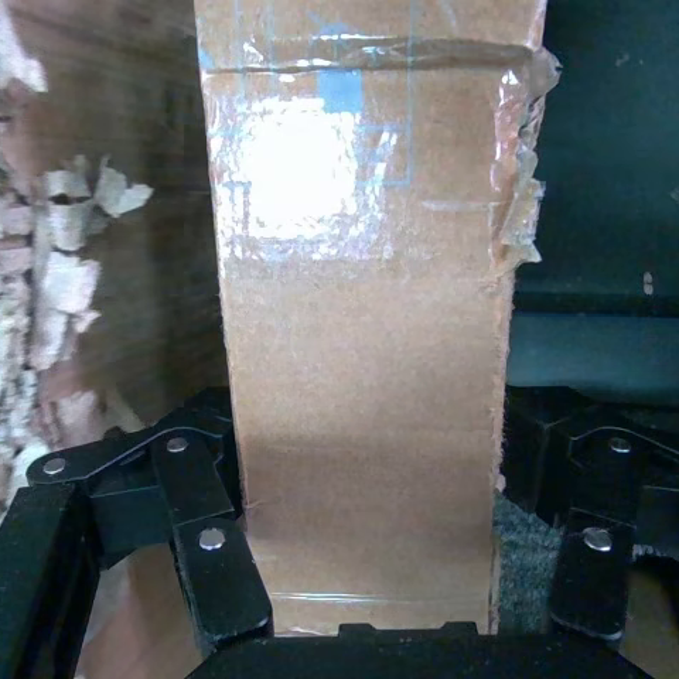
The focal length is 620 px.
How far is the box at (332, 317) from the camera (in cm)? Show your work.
Physical size ~ 5.4 cm
Edge pixels: (224, 317), (508, 317)
Size in pixels = 508 - 224 = 284 px
Distance from the camera = focal length * physical size / size in pixels = 620 * 5.4 / 284 = 11.8 cm
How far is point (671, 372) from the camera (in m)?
0.276
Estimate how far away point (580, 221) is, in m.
0.289
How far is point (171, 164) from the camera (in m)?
0.162
